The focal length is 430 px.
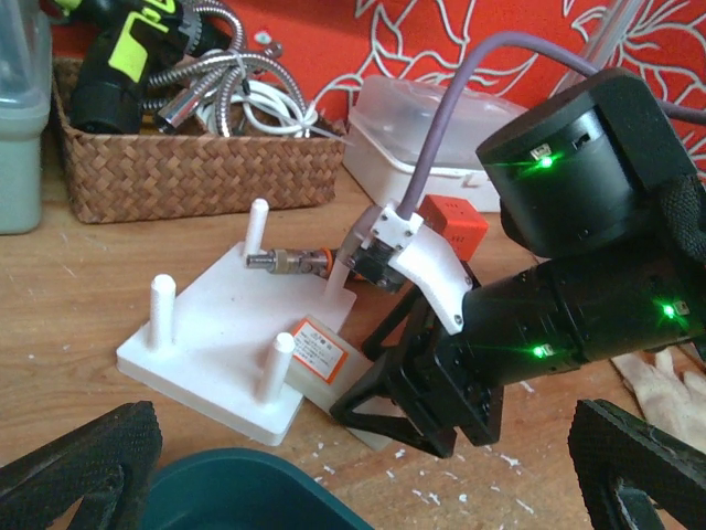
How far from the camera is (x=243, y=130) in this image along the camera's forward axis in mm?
461

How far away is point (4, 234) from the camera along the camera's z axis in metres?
0.34

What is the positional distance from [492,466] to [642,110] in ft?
0.83

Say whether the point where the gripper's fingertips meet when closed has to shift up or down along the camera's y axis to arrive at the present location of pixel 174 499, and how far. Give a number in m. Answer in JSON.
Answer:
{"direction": "down", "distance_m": 0.069}

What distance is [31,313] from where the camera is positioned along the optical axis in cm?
29.1

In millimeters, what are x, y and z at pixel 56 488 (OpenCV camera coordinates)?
(-47, 34, 66)

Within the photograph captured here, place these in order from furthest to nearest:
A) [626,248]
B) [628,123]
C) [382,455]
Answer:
[382,455] > [626,248] > [628,123]

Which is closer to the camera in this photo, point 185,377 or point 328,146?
point 185,377

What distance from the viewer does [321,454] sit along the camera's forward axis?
10.96 inches

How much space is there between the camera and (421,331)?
0.23 metres

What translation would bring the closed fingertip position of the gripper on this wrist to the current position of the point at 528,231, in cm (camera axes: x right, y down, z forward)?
(7.4, -5.1, 9.6)

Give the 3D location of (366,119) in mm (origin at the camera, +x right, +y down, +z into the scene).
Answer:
(8, -197, 563)

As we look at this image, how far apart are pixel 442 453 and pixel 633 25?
0.82 meters

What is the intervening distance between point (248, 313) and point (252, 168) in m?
0.16

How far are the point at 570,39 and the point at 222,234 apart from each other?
70.2 cm

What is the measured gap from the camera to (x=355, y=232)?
0.744 feet

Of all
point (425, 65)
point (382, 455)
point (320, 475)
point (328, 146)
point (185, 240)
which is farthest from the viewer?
point (425, 65)

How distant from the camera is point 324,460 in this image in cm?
27.6

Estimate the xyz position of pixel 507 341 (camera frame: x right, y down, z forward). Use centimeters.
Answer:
(7.4, 3.6, 21.4)

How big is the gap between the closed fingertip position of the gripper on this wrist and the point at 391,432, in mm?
175

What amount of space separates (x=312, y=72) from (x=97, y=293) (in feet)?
1.37

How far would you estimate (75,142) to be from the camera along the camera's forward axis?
0.33m

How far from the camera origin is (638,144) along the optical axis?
162mm

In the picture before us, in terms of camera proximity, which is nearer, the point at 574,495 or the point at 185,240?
the point at 574,495

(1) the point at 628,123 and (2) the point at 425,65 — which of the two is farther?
(2) the point at 425,65

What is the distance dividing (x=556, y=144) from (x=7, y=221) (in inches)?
14.83

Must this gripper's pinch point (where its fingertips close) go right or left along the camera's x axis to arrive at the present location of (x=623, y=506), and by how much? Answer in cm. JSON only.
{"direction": "right", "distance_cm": 4.8}
